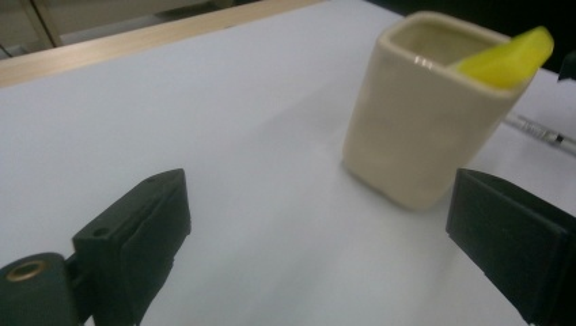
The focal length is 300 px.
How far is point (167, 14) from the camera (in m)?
1.799
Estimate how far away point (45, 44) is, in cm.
113.7
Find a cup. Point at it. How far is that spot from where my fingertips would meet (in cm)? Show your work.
Where the fingertips would meet: at (313, 182), depth ≈ 11.4 cm
Cup: at (428, 114), depth ≈ 16.5 cm
Forward = object depth - fingertip depth = 16.5 - 11.4 = 5.1 cm
Right of the fingertips ≈ 6.9 cm
Down from the fingertips ≈ -3.5 cm
Straight-line distance = sqrt(forward^2 + right^2 + down^2) = sqrt(5.1^2 + 6.9^2 + (-3.5)^2) = 9.3 cm
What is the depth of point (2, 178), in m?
0.204
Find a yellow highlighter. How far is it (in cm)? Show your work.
Location: (504, 64)
Opposite edges: (475, 79), (551, 45)
Apparent size = sqrt((551 - 475)^2 + (79 - 45)^2) = 83 px
Physical size ≈ 4.0 cm
Distance from the camera = focal length * physical size / apparent size = 300 * 4.0 / 83 = 14.5 cm
